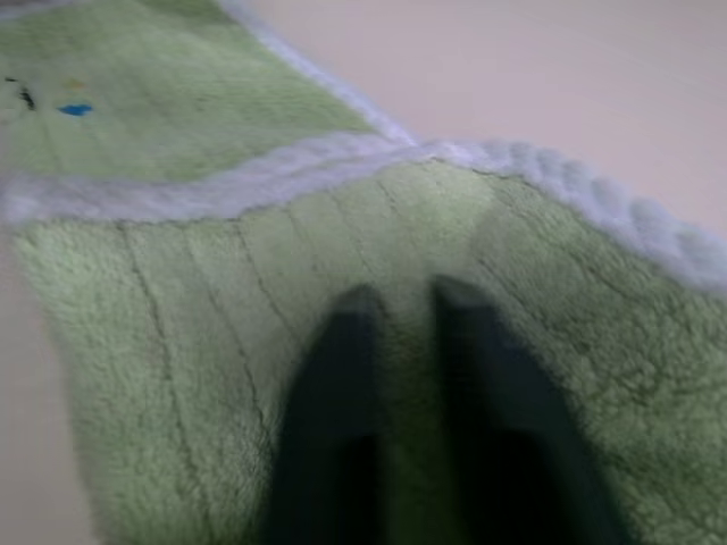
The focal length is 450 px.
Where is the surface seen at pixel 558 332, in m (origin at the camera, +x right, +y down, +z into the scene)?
(0.039, 0.012, 0.087)

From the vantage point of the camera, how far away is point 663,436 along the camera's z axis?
7.1 centimetres

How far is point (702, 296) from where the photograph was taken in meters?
0.079

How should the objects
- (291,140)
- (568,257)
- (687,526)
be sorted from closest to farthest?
(687,526)
(568,257)
(291,140)

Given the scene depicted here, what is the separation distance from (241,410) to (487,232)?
69mm

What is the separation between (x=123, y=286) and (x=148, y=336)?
1.3cm

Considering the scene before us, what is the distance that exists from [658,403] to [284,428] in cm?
6.2

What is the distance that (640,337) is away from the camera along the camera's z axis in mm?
80

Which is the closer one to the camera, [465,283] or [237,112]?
[465,283]

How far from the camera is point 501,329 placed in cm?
7.5

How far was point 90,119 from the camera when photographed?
0.141 meters

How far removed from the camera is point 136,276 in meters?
0.093

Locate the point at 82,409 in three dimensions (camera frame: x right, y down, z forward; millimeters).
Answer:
(-49, 24, 78)

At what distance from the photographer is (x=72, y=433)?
0.076 m

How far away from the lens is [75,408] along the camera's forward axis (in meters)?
0.078

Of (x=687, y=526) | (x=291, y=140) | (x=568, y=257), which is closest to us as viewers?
(x=687, y=526)

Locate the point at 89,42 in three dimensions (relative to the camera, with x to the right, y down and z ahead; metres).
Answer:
(-0.107, -0.092, 0.175)

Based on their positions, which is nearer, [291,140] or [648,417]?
[648,417]

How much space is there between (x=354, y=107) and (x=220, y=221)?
2.75 inches

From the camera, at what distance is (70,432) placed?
7.6cm

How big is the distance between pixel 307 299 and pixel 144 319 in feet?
0.107

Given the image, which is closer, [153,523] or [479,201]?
[153,523]

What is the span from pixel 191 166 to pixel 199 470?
0.082 meters
